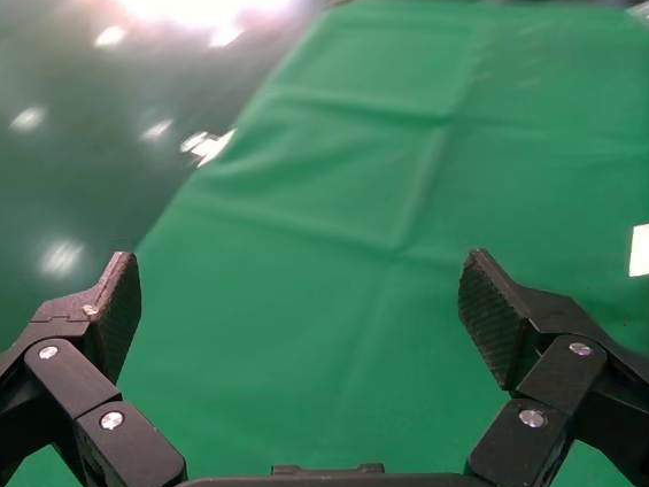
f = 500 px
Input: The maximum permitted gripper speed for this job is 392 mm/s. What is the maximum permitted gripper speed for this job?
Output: The maximum permitted gripper speed is 392 mm/s.
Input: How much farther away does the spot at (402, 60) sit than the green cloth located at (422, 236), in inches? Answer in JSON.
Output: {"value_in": 8.5}
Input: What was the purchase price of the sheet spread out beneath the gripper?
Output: The photo cannot show that.
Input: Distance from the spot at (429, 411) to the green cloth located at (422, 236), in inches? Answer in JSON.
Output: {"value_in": 8.4}
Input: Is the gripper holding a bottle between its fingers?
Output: No, there is nothing between the gripper's fingers.
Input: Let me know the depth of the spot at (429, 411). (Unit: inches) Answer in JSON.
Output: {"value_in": 19.8}
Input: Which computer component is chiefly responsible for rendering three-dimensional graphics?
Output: The graphics processing unit (GPU)
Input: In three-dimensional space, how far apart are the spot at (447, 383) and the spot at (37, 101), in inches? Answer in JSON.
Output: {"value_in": 30.5}
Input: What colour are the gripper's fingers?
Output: Black
